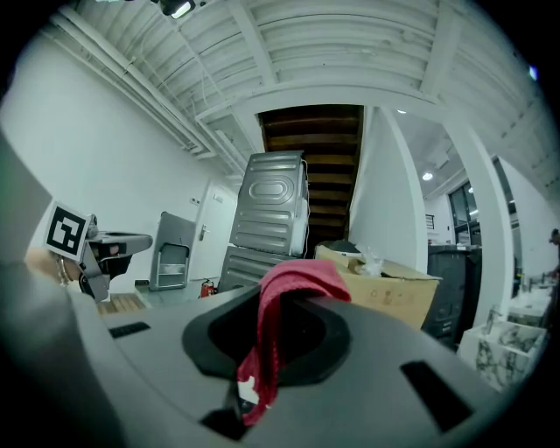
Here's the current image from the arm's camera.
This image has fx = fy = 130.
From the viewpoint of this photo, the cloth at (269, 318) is 0.090 m away.
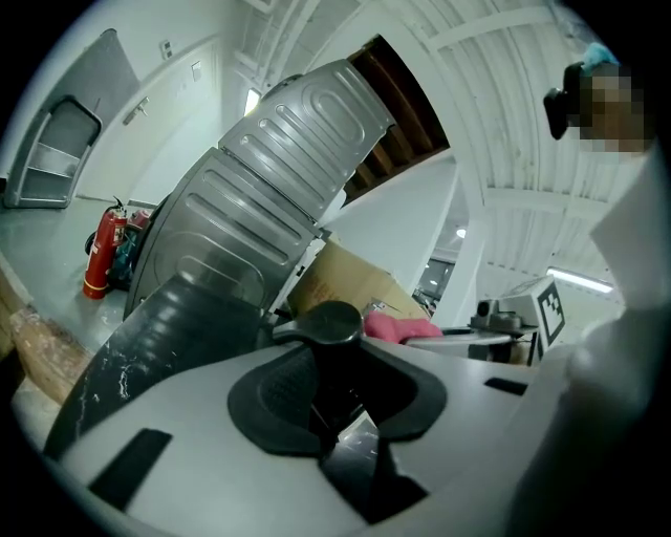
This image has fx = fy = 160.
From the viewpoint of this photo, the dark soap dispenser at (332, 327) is 0.089 m away.
